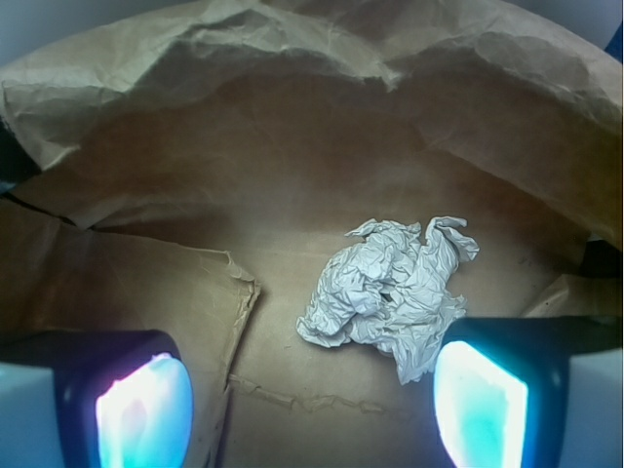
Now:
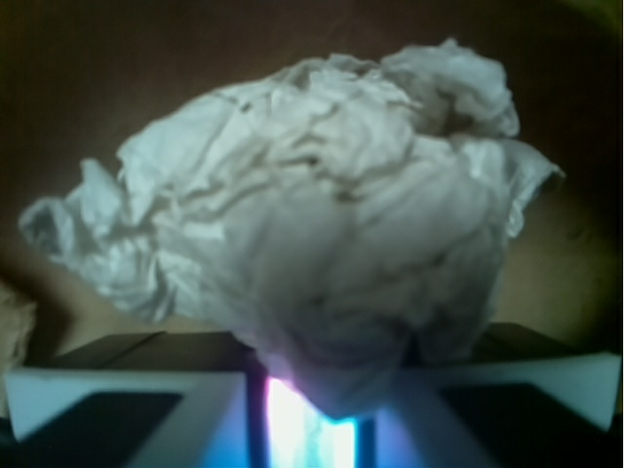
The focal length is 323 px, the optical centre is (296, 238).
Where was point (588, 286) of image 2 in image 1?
[528, 288]
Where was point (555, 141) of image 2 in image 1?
[509, 215]
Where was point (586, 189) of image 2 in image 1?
[528, 238]
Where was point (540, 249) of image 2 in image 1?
[502, 268]
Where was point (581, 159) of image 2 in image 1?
[524, 223]
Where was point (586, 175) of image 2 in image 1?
[528, 231]
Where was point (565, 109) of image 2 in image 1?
[513, 200]
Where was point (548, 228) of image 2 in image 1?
[506, 258]
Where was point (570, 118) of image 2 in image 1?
[516, 204]
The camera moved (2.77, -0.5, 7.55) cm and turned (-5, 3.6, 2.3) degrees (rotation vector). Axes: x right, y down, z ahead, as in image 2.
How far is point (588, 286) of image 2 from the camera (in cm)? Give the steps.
Same point in image 1: (528, 288)
Lens distortion: too large to triangulate
Depth ≈ 6.6 cm
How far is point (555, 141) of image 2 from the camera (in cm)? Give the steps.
Same point in image 1: (509, 215)
Lens distortion: too large to triangulate
Depth ≈ 6.5 cm
